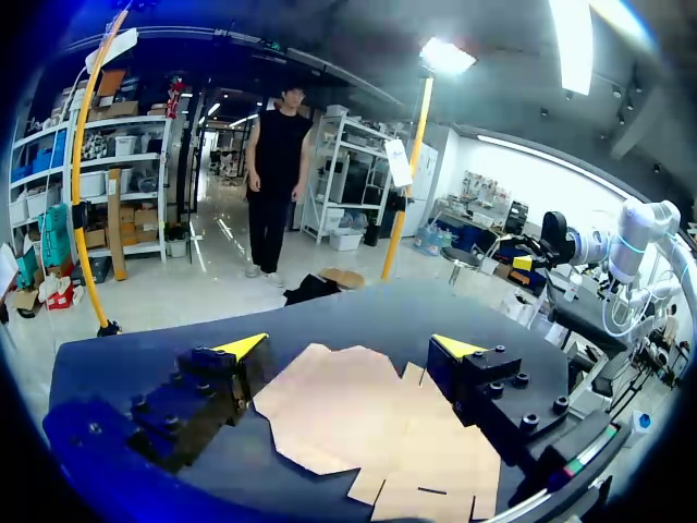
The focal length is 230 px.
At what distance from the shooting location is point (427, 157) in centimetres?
403.9

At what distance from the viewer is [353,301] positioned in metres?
0.58

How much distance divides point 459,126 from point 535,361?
5184 millimetres

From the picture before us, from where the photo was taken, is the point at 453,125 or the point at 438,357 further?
the point at 453,125

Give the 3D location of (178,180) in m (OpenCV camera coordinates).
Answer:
(-1.818, -0.798, 1.834)

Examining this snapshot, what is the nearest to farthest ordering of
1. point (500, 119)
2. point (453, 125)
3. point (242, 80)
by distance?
point (242, 80) → point (500, 119) → point (453, 125)

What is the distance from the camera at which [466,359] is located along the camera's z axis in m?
0.07

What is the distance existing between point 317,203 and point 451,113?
11.146 feet

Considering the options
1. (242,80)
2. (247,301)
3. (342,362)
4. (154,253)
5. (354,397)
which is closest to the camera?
(354,397)

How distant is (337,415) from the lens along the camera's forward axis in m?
0.27

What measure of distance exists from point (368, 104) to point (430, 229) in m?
2.60

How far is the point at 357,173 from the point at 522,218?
10.138 ft

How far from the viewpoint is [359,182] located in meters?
3.32

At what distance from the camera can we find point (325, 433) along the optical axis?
24.1 centimetres

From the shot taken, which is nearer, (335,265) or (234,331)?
(234,331)

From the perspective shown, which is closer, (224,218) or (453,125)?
(224,218)

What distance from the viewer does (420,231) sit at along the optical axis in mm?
3974

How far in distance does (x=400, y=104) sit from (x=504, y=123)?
220.0 centimetres

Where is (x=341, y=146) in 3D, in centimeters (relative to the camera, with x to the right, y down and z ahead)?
(-11.8, -145.4, 282.2)

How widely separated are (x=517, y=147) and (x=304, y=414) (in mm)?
5219

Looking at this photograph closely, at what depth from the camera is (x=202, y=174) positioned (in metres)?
4.32

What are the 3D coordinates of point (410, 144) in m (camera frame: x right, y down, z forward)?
(1.124, -2.100, 3.877)

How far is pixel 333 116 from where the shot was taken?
2765mm
